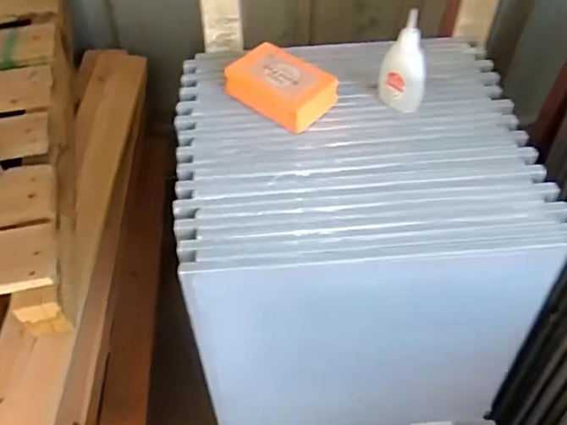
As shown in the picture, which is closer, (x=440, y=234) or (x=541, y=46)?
(x=440, y=234)

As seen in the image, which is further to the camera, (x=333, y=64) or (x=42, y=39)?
(x=42, y=39)

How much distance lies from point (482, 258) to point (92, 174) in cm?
58.8

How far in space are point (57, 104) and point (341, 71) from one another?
1.504 feet

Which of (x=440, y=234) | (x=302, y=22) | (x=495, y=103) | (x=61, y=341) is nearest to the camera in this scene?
(x=440, y=234)

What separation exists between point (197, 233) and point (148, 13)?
83.7cm

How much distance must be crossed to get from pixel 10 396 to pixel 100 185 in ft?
1.011

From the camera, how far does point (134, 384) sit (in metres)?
0.926

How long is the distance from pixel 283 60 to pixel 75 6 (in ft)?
2.446

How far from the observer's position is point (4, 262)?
0.599m

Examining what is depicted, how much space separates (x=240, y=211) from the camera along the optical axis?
44.3cm

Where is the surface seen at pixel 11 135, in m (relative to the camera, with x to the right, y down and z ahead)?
(-0.352, -0.100, 0.691)

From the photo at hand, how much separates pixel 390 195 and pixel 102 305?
0.485 metres

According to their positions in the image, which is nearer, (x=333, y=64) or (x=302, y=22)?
(x=333, y=64)

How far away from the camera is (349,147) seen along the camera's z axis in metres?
0.487

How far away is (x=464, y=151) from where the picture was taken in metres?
0.482

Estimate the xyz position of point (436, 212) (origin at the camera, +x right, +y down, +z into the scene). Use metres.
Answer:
(0.126, 0.000, 0.441)

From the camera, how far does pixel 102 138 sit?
2.774 ft

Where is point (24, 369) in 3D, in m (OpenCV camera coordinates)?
(-0.305, 0.185, 0.629)

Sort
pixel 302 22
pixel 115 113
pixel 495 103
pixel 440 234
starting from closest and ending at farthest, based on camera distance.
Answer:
pixel 440 234 < pixel 495 103 < pixel 115 113 < pixel 302 22

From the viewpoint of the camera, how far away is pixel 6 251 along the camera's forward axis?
60.8 centimetres

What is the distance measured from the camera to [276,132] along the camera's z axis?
50.2cm

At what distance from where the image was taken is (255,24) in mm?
1099
